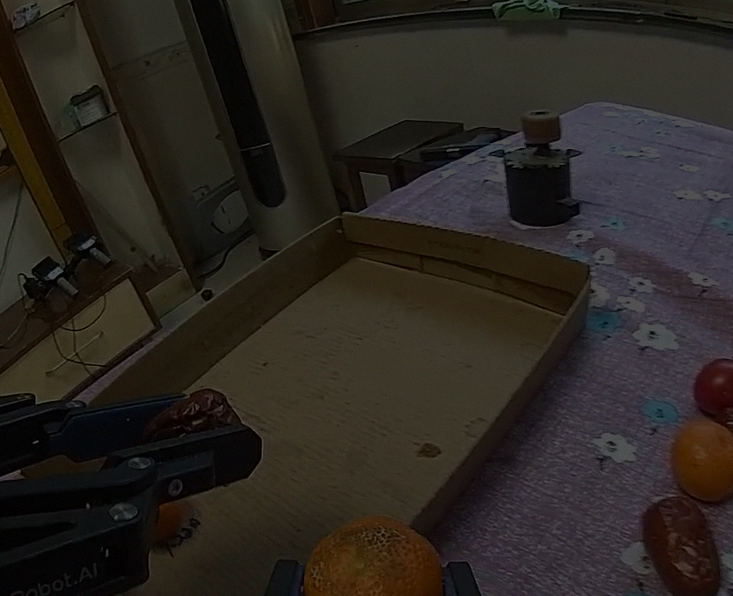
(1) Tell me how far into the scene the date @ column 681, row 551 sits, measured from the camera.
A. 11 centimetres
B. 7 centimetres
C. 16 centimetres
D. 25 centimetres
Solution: C
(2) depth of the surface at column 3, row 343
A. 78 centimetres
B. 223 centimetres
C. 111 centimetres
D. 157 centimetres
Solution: D
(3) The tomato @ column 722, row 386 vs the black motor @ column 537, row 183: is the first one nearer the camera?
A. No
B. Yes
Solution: B
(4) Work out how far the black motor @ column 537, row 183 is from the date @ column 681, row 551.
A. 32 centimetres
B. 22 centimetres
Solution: A
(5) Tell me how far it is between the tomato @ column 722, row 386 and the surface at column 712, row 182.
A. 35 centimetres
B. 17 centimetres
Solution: A
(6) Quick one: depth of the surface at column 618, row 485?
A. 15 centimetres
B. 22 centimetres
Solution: B
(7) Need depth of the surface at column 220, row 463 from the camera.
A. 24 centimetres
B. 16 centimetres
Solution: B
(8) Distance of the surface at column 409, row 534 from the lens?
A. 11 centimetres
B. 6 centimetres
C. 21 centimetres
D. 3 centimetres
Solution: A
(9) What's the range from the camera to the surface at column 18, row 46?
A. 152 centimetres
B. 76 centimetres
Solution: A
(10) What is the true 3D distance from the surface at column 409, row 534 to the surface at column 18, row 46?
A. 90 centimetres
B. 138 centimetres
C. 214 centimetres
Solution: C
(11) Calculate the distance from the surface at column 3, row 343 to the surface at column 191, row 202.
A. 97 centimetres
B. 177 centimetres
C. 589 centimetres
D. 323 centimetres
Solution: A
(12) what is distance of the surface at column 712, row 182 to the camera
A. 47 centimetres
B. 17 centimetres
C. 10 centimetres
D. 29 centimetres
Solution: A
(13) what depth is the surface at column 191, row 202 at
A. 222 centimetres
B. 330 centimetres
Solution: A
